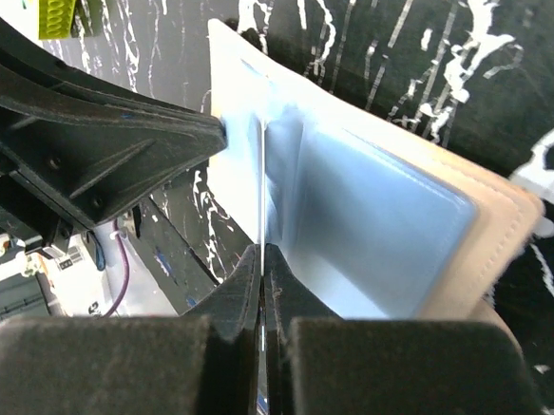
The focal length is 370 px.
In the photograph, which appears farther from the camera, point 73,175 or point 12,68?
point 73,175

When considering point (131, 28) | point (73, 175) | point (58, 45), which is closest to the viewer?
point (73, 175)

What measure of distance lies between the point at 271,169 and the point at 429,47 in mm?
80

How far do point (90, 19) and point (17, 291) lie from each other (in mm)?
2842

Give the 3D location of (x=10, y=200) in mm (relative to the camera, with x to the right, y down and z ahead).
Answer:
(-115, -3, 157)

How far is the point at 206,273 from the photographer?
12.37 inches

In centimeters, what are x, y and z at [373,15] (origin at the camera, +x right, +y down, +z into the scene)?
(3.0, -5.9, 11.5)

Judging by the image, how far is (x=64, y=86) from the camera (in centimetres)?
15.9

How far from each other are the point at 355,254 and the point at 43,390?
4.86 inches

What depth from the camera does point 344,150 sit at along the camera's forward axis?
5.13 inches

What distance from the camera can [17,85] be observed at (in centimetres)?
14.1

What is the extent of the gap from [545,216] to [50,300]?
2995 millimetres

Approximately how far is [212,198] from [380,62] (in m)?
0.16

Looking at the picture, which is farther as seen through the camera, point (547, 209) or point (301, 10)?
point (301, 10)

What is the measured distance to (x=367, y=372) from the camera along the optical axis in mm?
31

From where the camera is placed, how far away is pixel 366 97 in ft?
0.41

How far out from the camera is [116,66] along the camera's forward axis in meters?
0.32

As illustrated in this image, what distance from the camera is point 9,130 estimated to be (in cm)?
14.6

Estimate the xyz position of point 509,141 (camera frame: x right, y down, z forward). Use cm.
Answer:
(6.0, -1.7, 9.6)

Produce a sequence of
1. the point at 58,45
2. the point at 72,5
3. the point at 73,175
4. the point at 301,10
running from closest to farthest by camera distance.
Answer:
1. the point at 301,10
2. the point at 73,175
3. the point at 72,5
4. the point at 58,45

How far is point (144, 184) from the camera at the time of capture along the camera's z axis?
0.19m

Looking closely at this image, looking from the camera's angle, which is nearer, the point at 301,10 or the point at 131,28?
the point at 301,10

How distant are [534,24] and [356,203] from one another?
70mm
